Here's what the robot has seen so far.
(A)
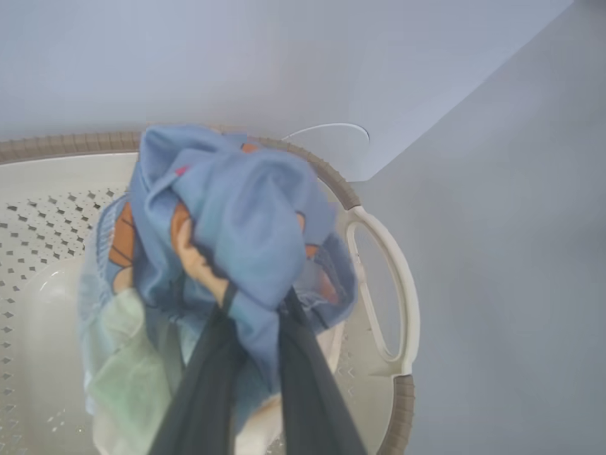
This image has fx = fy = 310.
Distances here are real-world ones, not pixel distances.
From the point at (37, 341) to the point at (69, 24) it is 25.8 centimetres.
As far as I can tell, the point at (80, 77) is 15.7 centimetres from the camera.
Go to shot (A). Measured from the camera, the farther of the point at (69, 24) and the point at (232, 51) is the point at (232, 51).
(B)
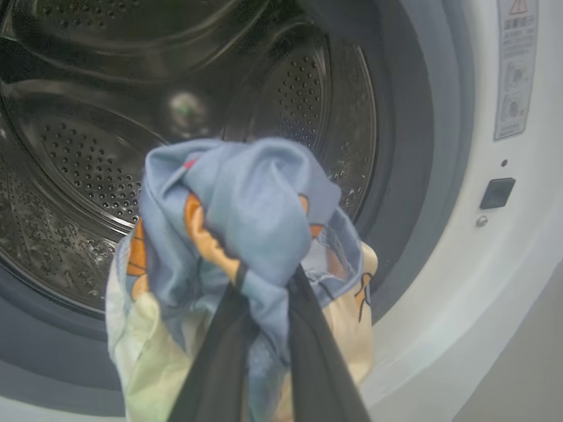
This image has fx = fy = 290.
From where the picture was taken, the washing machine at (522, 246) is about 20.4 centimetres away.
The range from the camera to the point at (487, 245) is 20.0 centimetres.
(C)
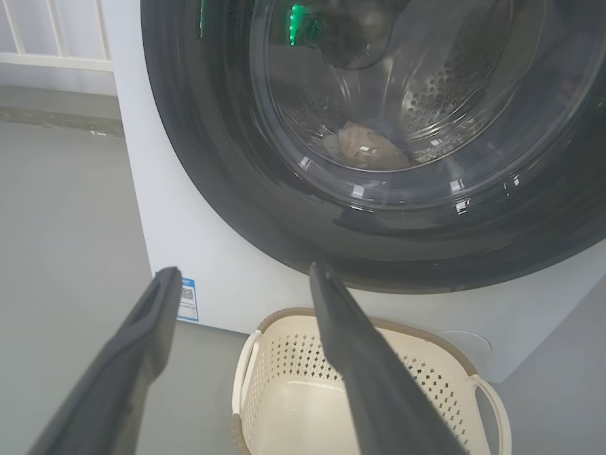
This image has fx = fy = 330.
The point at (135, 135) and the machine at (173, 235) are 16.3 centimetres apart.
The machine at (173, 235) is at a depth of 49.1 centimetres.
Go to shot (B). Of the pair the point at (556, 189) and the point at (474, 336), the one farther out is the point at (474, 336).
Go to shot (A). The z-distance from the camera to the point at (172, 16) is 14.0 centimetres.
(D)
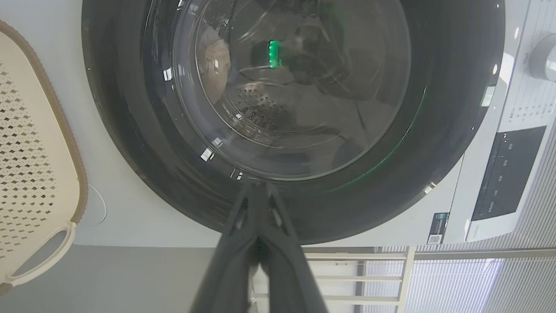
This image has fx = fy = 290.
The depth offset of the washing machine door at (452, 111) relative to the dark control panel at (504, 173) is -11.7 centimetres.
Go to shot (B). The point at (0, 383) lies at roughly 16.1 centimetres from the camera.
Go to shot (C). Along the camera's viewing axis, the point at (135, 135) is 39.2 centimetres out.
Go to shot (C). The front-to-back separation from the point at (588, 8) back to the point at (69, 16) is 72.1 centimetres.
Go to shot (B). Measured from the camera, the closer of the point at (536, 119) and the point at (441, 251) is the point at (536, 119).
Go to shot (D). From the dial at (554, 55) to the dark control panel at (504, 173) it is 18.3 centimetres.
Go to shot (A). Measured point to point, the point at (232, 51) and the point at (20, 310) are 27.2 centimetres apart.
